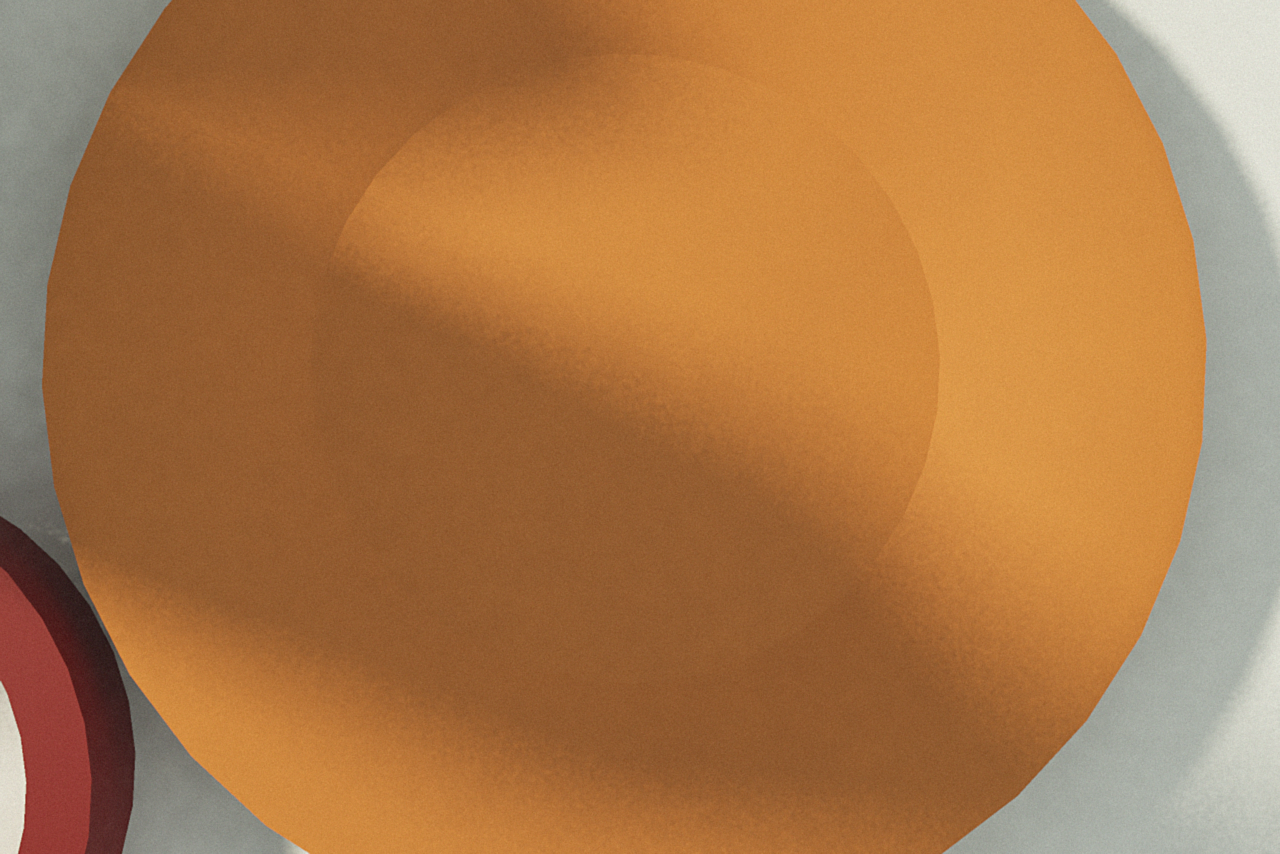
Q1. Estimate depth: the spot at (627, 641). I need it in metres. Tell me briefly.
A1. The camera depth at the spot at (627, 641) is 0.295 meters.

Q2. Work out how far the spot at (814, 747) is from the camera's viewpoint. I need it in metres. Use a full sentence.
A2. The spot at (814, 747) has a depth from the camera of 0.288 meters.

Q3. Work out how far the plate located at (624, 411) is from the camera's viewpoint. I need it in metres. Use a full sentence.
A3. The camera is separated from the plate located at (624, 411) by 0.295 meters.

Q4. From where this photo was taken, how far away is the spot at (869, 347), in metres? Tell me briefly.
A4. The spot at (869, 347) is at a depth of 0.296 meters.

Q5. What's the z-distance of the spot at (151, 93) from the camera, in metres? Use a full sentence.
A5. The spot at (151, 93) has a depth from the camera of 0.284 meters.

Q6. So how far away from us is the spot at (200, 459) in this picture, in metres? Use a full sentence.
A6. The camera sees the spot at (200, 459) at a depth of 0.288 meters.

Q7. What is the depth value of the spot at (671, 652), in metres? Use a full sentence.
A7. The range from the camera to the spot at (671, 652) is 0.295 meters.

